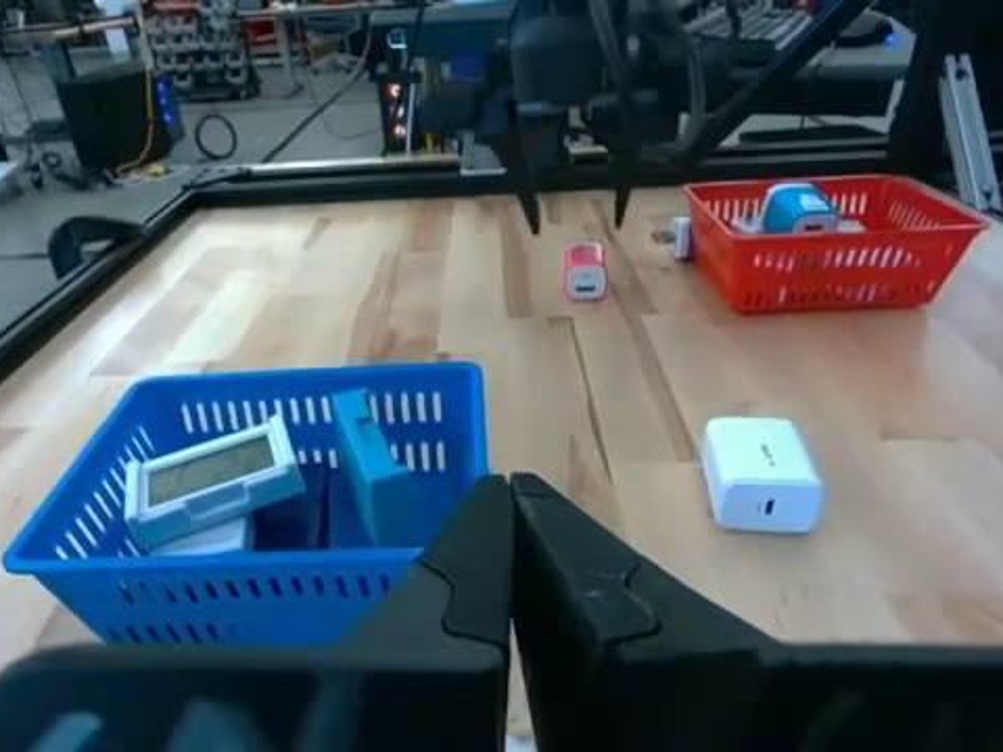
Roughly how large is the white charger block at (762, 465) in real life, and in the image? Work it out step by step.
True size ≈ 4.9 cm
Opposite edges: (762, 418), (762, 531)
Size in the image = 531 − 418 = 113 px
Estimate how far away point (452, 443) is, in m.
0.30
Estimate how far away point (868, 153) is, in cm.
67.0
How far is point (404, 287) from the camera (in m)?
0.51
